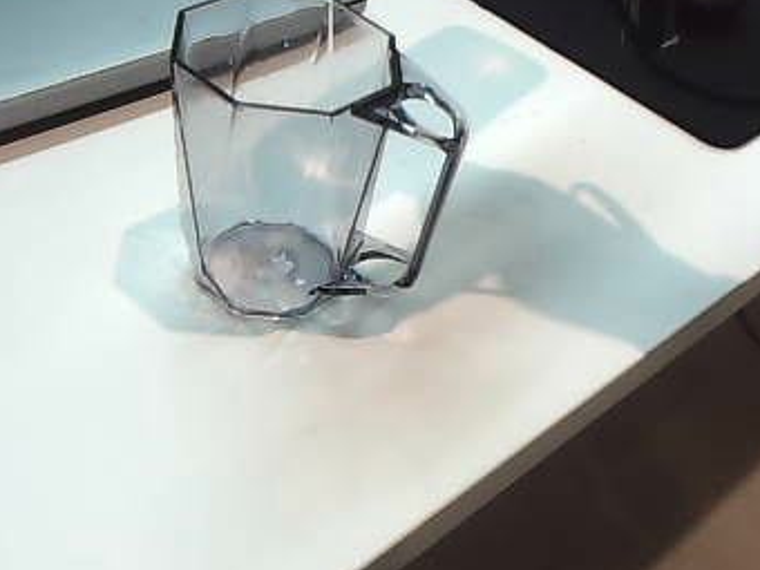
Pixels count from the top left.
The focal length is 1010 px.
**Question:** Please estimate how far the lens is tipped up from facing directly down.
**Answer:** 48°

